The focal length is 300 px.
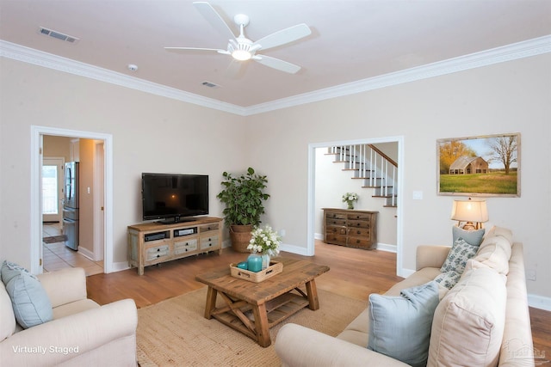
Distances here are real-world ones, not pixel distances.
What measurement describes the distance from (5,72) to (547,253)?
6.41m

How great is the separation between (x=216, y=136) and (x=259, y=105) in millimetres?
1074

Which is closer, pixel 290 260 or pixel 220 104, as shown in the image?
pixel 290 260

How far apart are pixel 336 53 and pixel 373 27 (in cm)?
66

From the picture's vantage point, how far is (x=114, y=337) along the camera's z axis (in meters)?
1.79

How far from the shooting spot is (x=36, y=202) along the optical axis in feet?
12.1

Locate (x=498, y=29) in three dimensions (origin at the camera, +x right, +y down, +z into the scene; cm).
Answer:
(225, -155, 299)

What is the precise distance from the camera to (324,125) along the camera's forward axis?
512 cm

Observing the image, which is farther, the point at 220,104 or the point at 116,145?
the point at 220,104

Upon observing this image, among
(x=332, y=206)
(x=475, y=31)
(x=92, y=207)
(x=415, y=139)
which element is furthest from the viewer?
(x=332, y=206)

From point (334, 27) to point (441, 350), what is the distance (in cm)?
287

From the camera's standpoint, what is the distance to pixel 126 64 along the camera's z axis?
3.97m

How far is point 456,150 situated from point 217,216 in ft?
13.6

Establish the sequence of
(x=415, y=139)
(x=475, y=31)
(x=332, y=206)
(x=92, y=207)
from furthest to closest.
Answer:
(x=332, y=206), (x=92, y=207), (x=415, y=139), (x=475, y=31)

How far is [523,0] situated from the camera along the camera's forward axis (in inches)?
98.2

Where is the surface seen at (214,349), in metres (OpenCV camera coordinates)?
(-0.49, 1.35, 2.43)

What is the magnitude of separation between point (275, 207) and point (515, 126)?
385cm

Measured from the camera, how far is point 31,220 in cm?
365

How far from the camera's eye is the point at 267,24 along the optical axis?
2.89 m

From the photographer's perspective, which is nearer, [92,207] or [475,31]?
[475,31]

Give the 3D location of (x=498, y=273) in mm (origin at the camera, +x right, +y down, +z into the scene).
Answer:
(1109, 451, 1485)

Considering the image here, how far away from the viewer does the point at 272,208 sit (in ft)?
19.4

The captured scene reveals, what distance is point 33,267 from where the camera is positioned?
367 centimetres
